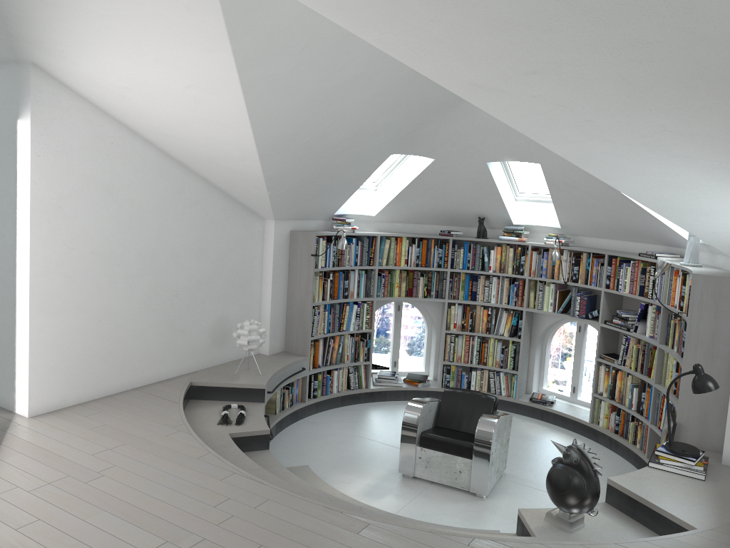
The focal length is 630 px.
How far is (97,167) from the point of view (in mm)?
5020

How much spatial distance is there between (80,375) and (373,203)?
3.83 m

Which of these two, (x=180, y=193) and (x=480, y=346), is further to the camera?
(x=480, y=346)

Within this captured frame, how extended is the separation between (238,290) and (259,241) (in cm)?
58

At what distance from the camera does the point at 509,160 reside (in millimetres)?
6564

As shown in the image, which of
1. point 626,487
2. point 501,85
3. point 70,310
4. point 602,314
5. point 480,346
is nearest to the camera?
point 501,85

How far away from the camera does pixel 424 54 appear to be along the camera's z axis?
311 cm

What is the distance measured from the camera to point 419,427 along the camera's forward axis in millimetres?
5642

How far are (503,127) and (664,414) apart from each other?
10.00 ft

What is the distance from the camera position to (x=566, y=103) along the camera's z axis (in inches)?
125

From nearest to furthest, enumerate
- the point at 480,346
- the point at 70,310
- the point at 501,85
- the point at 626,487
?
the point at 501,85, the point at 626,487, the point at 70,310, the point at 480,346

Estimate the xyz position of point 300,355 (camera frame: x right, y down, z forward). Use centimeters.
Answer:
(-71, 111, 697)

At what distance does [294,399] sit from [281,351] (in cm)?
56

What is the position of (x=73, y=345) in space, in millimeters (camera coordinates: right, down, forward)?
(-2310, 717, 5001)

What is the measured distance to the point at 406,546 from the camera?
3.32m

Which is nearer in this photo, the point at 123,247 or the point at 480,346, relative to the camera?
the point at 123,247

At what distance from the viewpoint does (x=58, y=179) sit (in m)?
4.76

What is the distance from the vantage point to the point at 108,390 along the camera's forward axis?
210 inches

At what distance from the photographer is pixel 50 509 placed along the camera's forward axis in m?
3.47

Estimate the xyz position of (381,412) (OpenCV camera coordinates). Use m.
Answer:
(0.19, 1.82, 7.35)

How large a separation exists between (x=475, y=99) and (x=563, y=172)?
3248 millimetres

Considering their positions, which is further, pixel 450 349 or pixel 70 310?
pixel 450 349

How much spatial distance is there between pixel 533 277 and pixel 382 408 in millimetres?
2352
